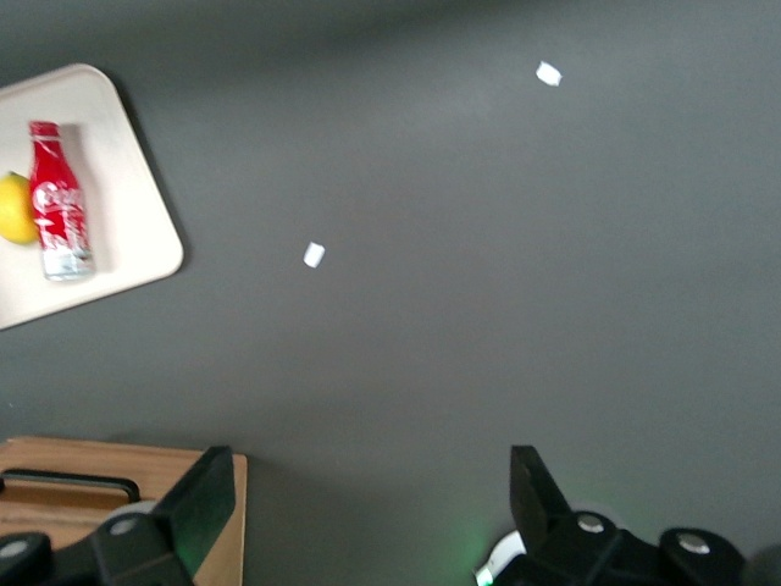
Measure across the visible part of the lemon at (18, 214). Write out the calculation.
Actual size ≈ 8.3 cm
Edge pixels: (18, 175), (18, 243)
Apparent size = 243 − 175 = 68 px
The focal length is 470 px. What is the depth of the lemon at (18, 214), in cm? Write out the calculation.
Depth = focal length × actual size ÷ apparent size = 470 × 8.3 ÷ 68 = 57.4 cm
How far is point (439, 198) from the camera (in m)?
0.619
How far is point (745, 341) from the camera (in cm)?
68.3
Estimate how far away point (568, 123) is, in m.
0.606
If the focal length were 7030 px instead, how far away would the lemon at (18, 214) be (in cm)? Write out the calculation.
Depth = focal length × actual size ÷ apparent size = 7030 × 8.3 ÷ 68 = 858.1 cm
